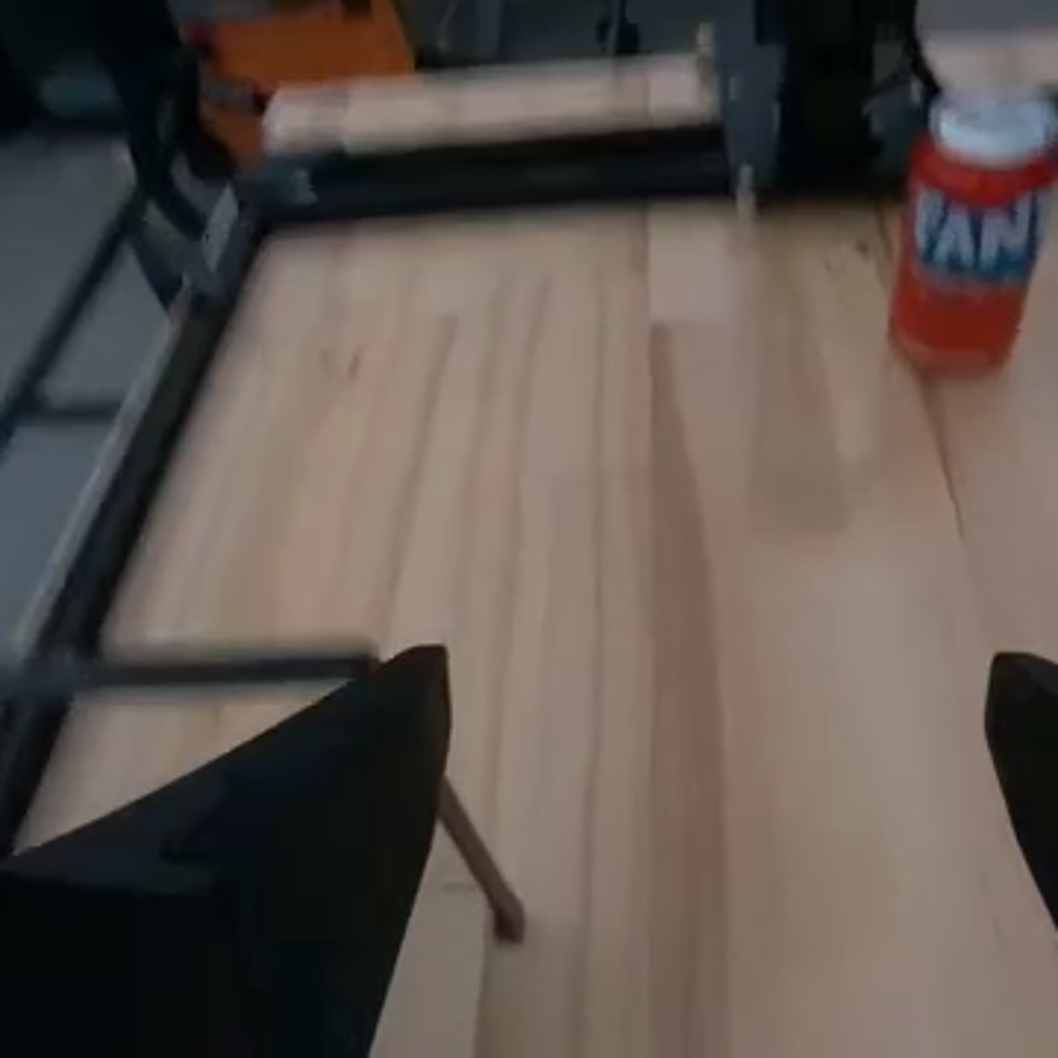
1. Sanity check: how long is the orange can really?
Around 12.3 centimeters long.
